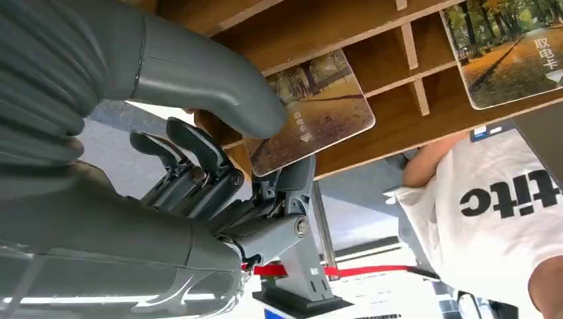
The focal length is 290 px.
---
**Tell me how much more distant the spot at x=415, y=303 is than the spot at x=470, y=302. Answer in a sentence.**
The extra depth of the spot at x=415, y=303 over the spot at x=470, y=302 is 4.95 m.

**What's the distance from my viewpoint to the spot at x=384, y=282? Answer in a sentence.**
From the viewpoint of this photo, the spot at x=384, y=282 is 6.92 m away.

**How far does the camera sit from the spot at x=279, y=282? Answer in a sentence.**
The spot at x=279, y=282 lies at roughly 1.31 m from the camera.

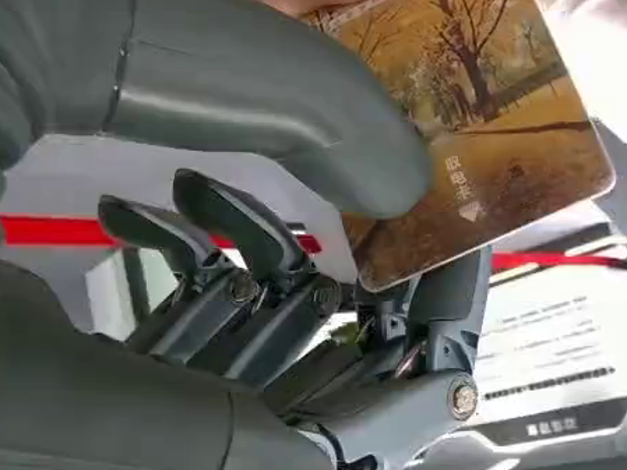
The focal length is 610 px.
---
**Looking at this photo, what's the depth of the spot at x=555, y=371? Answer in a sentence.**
The spot at x=555, y=371 has a depth from the camera of 7.09 m.

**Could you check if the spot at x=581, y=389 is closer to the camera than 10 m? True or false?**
True.

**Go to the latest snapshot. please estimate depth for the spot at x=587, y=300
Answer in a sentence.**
The spot at x=587, y=300 is at a depth of 6.97 m.

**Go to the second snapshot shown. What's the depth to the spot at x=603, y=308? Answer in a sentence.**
Measured from the camera, the spot at x=603, y=308 is 6.85 m away.

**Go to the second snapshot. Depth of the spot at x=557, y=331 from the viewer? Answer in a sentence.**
The spot at x=557, y=331 sits 7.13 m from the camera.

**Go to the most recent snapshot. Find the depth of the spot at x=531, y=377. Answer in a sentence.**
The depth of the spot at x=531, y=377 is 7.26 m.

